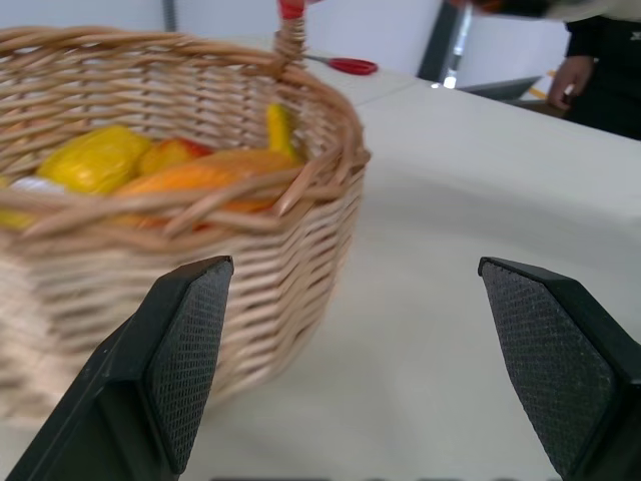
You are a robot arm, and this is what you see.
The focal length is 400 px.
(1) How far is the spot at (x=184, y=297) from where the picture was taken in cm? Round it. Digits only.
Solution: 7
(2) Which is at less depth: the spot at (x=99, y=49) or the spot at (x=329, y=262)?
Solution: spot at (x=329, y=262)
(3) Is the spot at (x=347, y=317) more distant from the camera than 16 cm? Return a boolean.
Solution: True
